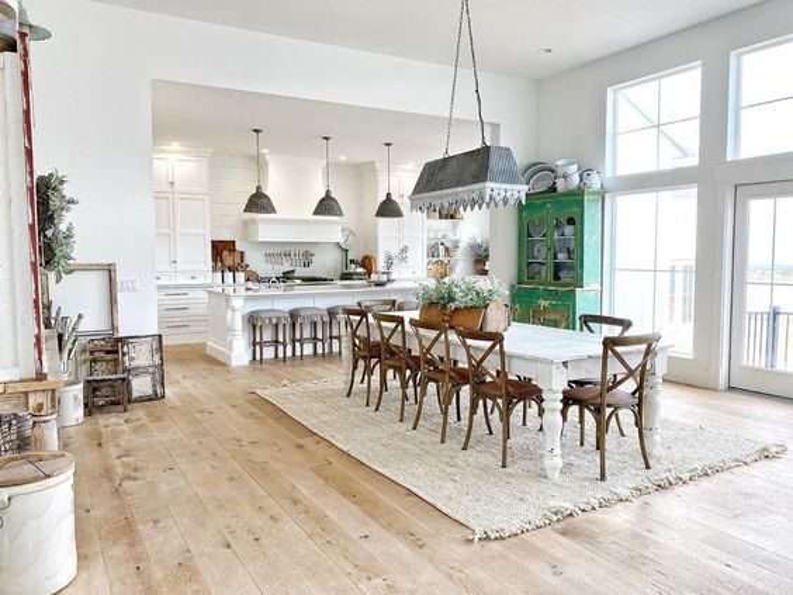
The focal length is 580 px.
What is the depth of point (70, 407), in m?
4.40
